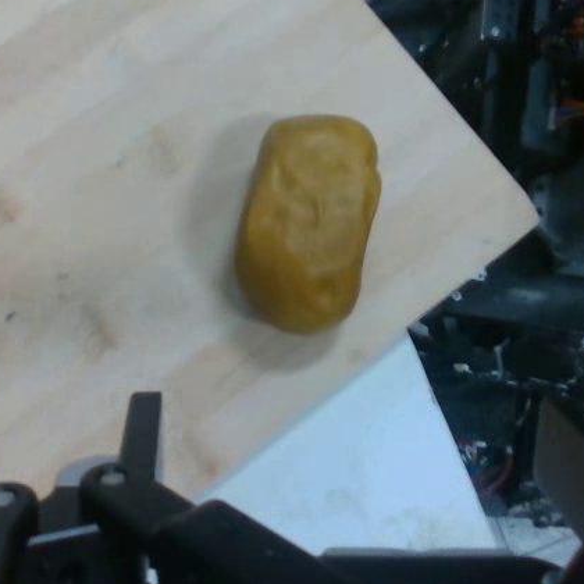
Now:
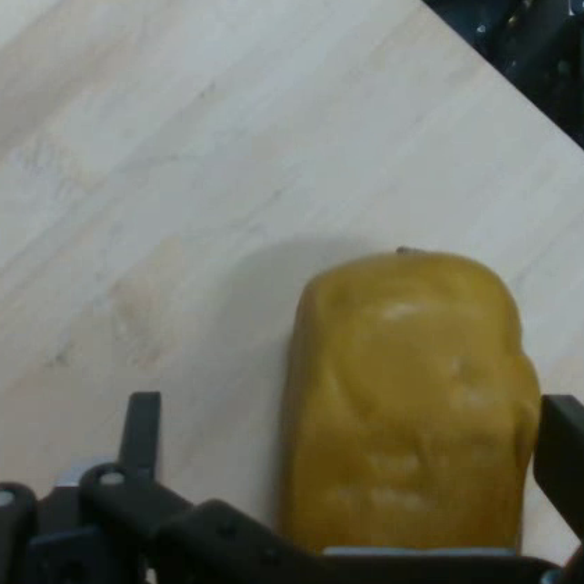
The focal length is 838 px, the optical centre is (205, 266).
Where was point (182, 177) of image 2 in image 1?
[201, 70]
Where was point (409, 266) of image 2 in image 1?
[324, 118]
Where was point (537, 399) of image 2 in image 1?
[380, 188]
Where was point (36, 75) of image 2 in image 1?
[120, 0]
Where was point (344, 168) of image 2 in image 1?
[297, 78]
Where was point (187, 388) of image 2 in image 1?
[190, 190]
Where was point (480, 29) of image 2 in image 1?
[421, 48]
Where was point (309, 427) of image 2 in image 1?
[260, 191]
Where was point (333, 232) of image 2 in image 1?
[286, 114]
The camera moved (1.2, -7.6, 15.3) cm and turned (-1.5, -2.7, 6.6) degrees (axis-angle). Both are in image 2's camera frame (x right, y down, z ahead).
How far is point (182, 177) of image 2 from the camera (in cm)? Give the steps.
Same point in image 1: (201, 70)
Lens distortion: small
Corrected for the turn = (201, 70) rotated by (1.5, 2.7, -6.6) degrees = (217, 46)
Shift in y = 46 - 177 = -131 px
Pixels from centre = 46 - 266 = -220 px
Depth = (focal length × move down - pixels from centre × move ahead) / shift = (838 × (-7.6) - (-220) × 15.3) / (-131) = (-6368.8 - (-3366)) / (-131) = -3002.8 / (-131) = 22.9 cm
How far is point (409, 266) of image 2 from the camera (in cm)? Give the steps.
Same point in image 1: (324, 118)
Lens distortion: small
Corrected for the turn = (324, 118) rotated by (1.5, 2.7, -6.6) degrees = (346, 79)
Shift in y = 79 - 266 = -187 px
Pixels from centre = 79 - 266 = -187 px
Depth = (focal length × move down - pixels from centre × move ahead) / shift = (838 × (-7.6) - (-187) × 15.3) / (-187) = (-6368.8 - (-2861.1)) / (-187) = -3507.7 / (-187) = 18.8 cm
